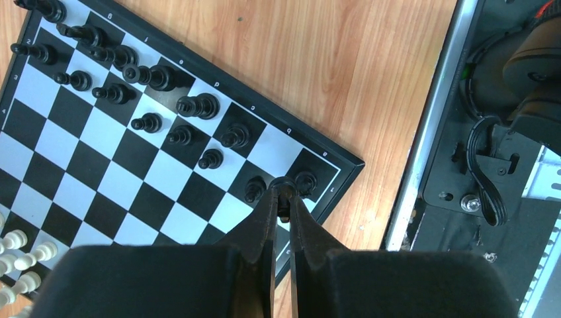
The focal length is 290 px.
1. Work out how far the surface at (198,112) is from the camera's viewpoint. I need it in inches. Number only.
7.4
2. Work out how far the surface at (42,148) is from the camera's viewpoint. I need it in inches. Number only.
9.4
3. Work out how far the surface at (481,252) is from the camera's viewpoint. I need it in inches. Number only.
8.9
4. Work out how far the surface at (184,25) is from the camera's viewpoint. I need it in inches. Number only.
8.7
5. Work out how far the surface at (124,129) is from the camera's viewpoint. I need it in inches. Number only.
8.9
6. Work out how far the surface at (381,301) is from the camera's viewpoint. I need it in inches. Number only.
1.2
